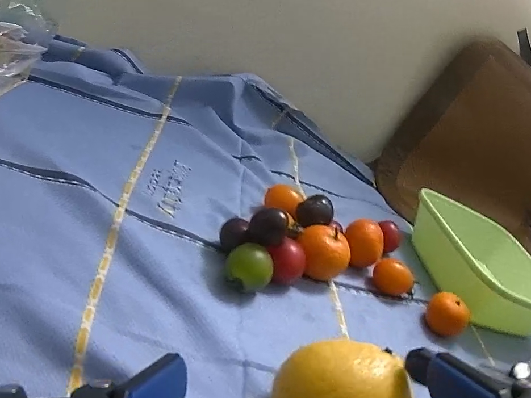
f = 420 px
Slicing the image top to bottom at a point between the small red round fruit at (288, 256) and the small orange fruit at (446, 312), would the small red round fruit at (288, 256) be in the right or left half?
left
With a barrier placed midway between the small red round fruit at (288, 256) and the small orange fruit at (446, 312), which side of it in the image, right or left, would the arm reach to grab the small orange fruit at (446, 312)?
right
